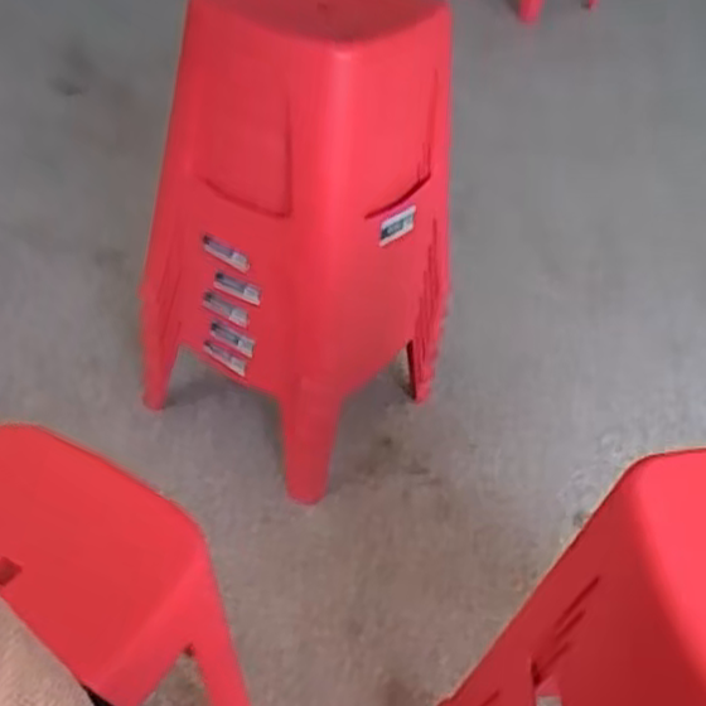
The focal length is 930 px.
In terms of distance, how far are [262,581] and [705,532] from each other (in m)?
0.765

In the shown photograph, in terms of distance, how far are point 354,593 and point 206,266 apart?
0.524 meters

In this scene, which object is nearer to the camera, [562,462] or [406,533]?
[406,533]

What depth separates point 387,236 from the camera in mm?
1300

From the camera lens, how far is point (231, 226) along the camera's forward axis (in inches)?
50.90

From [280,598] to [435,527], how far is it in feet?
0.816

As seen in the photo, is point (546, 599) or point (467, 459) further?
point (467, 459)

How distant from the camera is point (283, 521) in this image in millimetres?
1402

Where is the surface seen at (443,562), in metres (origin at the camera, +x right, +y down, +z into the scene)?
(0.131, 0.305, 1.349)

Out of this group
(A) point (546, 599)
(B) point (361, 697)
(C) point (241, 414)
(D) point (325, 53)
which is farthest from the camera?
(C) point (241, 414)

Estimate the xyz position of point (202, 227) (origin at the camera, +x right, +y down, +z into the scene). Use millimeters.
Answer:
(-219, -182, 1347)

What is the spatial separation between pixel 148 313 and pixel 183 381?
0.440ft

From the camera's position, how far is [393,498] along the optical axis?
1.424 metres

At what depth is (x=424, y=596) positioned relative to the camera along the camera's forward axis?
53.12 inches

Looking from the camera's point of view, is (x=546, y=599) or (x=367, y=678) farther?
(x=367, y=678)

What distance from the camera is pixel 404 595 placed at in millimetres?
1355

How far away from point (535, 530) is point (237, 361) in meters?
0.520

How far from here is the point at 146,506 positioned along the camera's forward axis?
85.2 cm

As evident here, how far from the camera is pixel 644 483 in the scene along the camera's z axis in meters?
0.730

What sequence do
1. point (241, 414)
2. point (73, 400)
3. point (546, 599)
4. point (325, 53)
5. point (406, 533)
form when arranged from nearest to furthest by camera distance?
1. point (546, 599)
2. point (325, 53)
3. point (406, 533)
4. point (241, 414)
5. point (73, 400)

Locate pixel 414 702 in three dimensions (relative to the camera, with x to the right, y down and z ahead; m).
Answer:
(0.078, 0.445, 1.174)

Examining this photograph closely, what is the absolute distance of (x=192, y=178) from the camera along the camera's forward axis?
4.203 ft

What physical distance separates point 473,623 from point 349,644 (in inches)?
7.40
